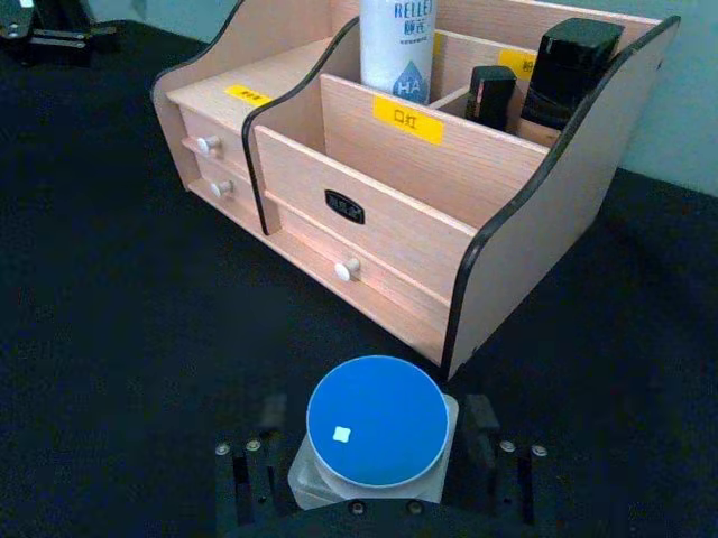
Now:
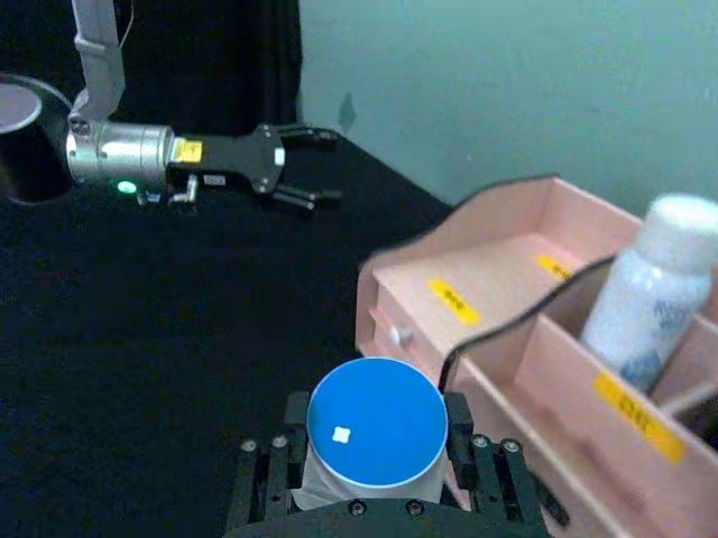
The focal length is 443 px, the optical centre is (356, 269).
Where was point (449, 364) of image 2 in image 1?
[246, 138]
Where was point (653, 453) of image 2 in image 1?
[427, 146]
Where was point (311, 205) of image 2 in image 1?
[81, 44]
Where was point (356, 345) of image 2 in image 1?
[184, 186]
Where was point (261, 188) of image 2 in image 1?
[12, 34]
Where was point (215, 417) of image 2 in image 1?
[48, 282]
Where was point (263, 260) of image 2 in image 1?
[71, 148]
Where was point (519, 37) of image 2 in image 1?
out of view
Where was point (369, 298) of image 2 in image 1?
[176, 127]
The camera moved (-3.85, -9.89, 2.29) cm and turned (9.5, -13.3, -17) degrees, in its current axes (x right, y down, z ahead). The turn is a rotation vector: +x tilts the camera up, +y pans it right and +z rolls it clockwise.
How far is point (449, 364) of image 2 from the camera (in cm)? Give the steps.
Same point in image 1: (246, 138)
Lens distortion: small
Without the rotation = (246, 138) rotated by (-9.5, 13.3, 17) degrees = (382, 206)
Disparity in y = 206 - 364 = -158 px
Pixels from centre = 206 - 269 = -63 px
Depth = (focal length * move down - pixels from centre * move ahead) / disparity = (443 * (-9.89) - (-63) * 2.29) / (-158) = (-4381.27 - (-144.27)) / (-158) = -4237 / (-158) = 26.8 cm
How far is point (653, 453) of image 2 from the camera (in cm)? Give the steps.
Same point in image 1: (427, 146)
Lens distortion: small
Without the rotation = (427, 146) rotated by (-9.5, 13.3, 17) degrees = (558, 258)
Disparity in y = 258 - 453 = -195 px
Pixels from centre = 258 - 269 = -11 px
Depth = (focal length * move down - pixels from centre * move ahead) / disparity = (443 * (-9.89) - (-11) * 2.29) / (-195) = (-4381.27 - (-25.19)) / (-195) = -4356.08 / (-195) = 22.3 cm
